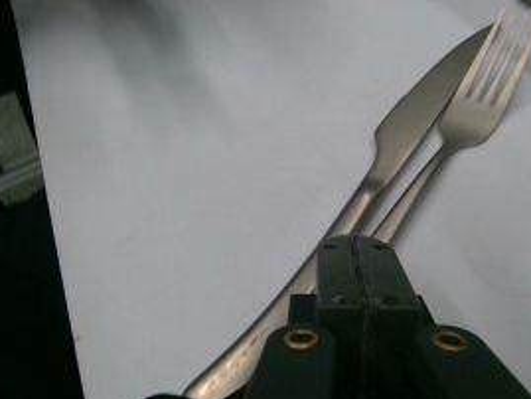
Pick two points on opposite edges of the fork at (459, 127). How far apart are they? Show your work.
Actual size ≈ 2.0 cm
Edges: (443, 118), (483, 141)
Size in pixels = √((483 − 443)² + (141 − 118)²) = 46 px
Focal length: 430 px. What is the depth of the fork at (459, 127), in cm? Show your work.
Depth = focal length × actual size / size in pixels = 430 × 2.0 / 46 = 18.7 cm
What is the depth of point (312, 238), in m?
0.175
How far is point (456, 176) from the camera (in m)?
0.178
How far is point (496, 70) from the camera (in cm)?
20.1
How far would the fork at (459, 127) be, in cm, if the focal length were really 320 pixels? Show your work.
Depth = focal length × actual size / size in pixels = 320 × 2.0 / 46 = 13.9 cm
